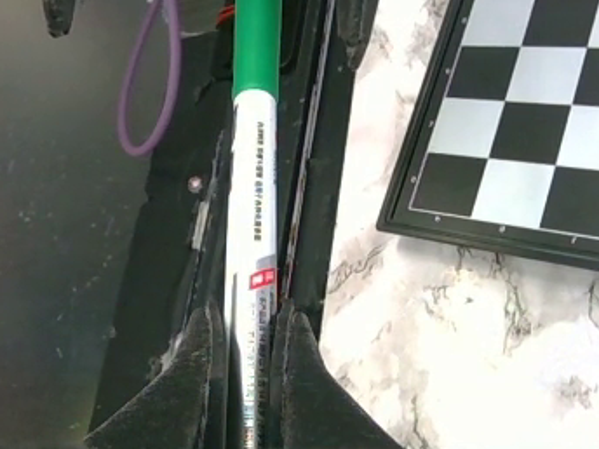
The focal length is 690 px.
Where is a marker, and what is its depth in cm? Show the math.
Pixel: (253, 228)
Endpoints: (225, 265), (275, 266)
Apparent size = √((275 − 225)² + (266 − 265)²) = 50 px
True size ≈ 1.0 cm
Depth = focal length × true size / apparent size = 690 × 1.0 / 50 = 13.8 cm
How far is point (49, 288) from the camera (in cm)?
52.5
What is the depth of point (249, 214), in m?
0.141
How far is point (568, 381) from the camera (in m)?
0.331
